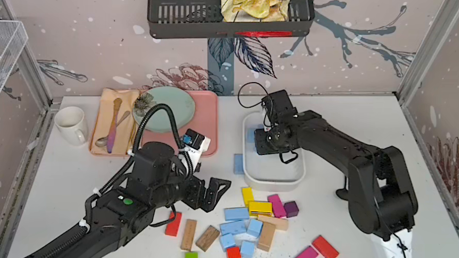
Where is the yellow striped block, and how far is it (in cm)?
(264, 207), 95.2 cm
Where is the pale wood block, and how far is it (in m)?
(280, 223), 0.939 m
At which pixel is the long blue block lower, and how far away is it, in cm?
(232, 227), 92.8 cm
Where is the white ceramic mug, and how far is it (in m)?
(69, 121), 1.070 m
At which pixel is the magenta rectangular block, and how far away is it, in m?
(278, 209), 0.954 m
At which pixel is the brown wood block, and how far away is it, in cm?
(210, 233), 91.6 cm
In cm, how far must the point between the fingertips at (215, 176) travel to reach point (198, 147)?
12.1
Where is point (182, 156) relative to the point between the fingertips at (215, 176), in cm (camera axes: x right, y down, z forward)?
-6.4, -5.2, -11.6
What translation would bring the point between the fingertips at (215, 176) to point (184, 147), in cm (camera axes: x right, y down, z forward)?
-6.1, -6.8, -12.1
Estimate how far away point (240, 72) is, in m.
1.206
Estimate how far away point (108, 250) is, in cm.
55.9
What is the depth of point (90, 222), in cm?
55.8
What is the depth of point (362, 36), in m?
1.104
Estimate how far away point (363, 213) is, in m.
0.607
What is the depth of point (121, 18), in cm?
105.1
